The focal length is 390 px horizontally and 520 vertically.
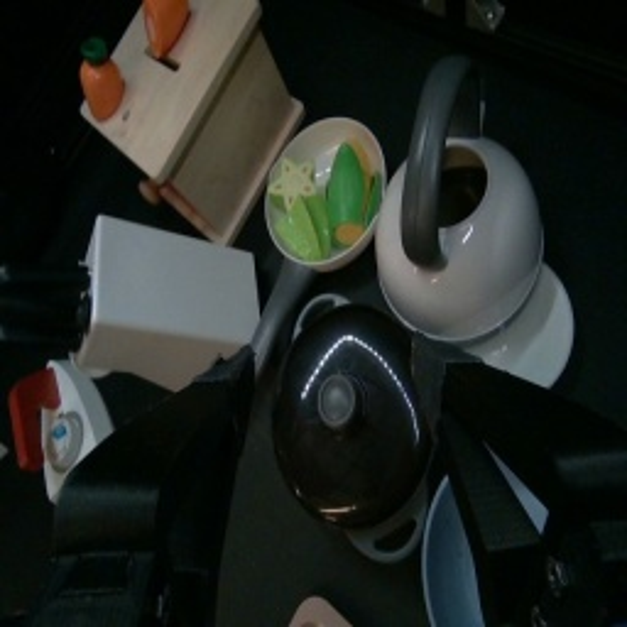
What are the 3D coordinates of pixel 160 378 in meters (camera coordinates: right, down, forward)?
(-0.142, 0.046, 0.351)

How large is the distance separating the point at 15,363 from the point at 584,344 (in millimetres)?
674

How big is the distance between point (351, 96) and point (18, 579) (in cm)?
54.0

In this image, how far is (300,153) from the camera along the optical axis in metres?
0.383

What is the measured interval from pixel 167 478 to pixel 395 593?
0.252 m

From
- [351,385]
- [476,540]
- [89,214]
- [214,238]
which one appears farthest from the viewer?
[89,214]

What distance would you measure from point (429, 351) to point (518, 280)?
16.7cm

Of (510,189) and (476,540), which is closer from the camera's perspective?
(476,540)

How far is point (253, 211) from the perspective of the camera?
0.417 metres

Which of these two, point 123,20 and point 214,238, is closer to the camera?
point 214,238

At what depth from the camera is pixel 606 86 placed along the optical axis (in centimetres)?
30.1

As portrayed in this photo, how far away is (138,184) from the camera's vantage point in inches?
20.63

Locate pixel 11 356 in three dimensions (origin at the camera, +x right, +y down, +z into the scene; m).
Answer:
(-0.440, 0.049, 0.549)

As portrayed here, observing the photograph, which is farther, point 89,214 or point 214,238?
point 89,214

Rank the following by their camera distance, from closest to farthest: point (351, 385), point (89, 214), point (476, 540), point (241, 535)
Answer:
point (476, 540) → point (351, 385) → point (241, 535) → point (89, 214)

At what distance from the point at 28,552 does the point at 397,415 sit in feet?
1.464

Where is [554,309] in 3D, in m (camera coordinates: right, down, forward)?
(0.172, -0.001, 0.275)

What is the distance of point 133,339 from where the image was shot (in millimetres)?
292

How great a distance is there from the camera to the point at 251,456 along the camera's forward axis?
34.8 cm

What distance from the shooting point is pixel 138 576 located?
6.8 centimetres

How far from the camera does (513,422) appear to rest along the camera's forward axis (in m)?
0.084

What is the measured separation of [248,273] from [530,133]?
0.266 metres

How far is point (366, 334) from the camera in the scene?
0.849ft
